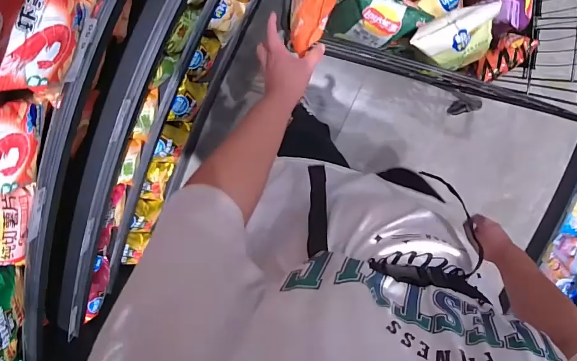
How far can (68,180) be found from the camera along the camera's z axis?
2.588 ft

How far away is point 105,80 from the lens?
2.376 ft

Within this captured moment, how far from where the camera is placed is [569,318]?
0.357 metres

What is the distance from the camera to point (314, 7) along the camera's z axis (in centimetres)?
57.1

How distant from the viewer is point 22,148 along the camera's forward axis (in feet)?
1.421

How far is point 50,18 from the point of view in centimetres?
35.2

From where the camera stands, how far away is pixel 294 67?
0.583 m

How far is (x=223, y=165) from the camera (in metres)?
0.433

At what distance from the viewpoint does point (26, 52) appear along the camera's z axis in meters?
0.345
